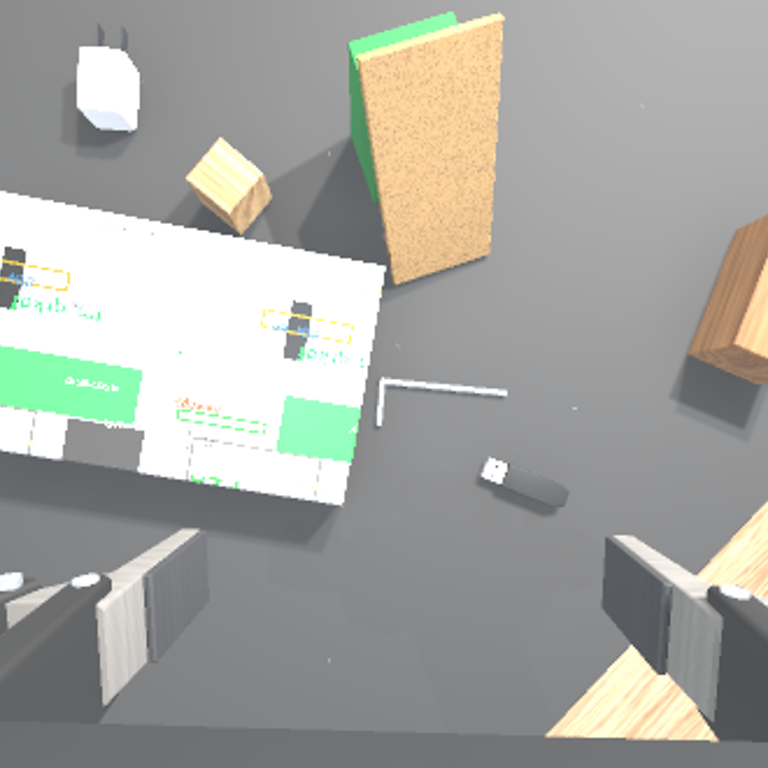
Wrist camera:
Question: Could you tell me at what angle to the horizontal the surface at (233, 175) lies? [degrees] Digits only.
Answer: 0

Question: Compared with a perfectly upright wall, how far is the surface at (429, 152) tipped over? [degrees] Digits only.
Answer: 34

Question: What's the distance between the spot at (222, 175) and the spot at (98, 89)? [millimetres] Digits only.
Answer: 81

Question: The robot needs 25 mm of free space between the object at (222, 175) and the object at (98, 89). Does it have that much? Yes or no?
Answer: yes

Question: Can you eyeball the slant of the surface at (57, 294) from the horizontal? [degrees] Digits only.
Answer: 0

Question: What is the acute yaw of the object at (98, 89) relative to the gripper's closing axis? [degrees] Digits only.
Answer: 88

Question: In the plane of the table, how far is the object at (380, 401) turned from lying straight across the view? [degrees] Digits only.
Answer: 5

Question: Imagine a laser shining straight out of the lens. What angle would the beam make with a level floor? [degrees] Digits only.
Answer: 84

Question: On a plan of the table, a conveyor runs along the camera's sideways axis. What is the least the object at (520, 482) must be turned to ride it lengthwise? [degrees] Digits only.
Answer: 22

